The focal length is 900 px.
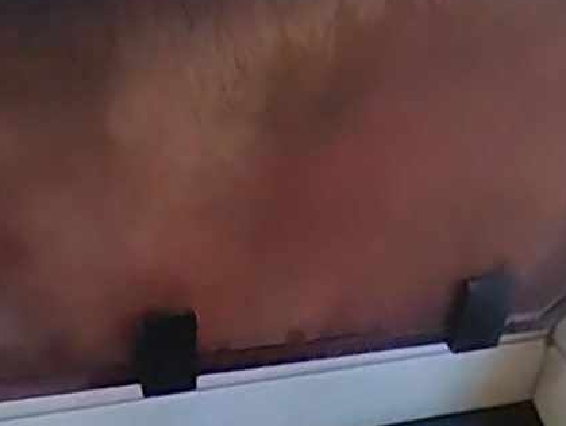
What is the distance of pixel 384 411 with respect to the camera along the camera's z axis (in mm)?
654

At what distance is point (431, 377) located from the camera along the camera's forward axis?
2.113 feet

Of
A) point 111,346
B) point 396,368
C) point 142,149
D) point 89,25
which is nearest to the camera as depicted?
point 89,25

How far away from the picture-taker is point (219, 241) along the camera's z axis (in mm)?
472

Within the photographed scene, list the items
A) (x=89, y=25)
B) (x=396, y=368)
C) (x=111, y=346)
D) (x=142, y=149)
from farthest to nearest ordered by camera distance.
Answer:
(x=396, y=368) > (x=111, y=346) > (x=142, y=149) > (x=89, y=25)

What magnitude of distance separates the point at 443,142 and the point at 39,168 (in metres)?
0.21

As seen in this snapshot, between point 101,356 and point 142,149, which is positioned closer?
point 142,149

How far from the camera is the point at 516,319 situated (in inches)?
22.24

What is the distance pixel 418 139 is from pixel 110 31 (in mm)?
173

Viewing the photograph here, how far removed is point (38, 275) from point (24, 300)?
0.054 feet

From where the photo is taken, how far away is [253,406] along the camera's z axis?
616 millimetres

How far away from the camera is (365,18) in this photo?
1.406 ft

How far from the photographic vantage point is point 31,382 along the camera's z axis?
1.628ft

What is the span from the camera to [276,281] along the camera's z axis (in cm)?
49.6

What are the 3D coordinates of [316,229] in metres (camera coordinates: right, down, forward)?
(0.018, 0.009, 0.486)

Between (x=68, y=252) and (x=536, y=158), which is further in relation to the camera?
(x=536, y=158)

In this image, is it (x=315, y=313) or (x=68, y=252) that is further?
(x=315, y=313)

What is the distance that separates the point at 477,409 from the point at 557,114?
0.28 metres

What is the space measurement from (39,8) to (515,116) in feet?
0.83

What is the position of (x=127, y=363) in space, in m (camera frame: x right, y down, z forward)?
(-0.087, 0.084, 0.501)

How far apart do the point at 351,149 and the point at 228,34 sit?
9.6cm

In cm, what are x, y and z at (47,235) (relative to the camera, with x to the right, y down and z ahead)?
(-11.6, 1.1, 44.3)

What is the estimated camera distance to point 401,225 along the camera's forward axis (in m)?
0.50
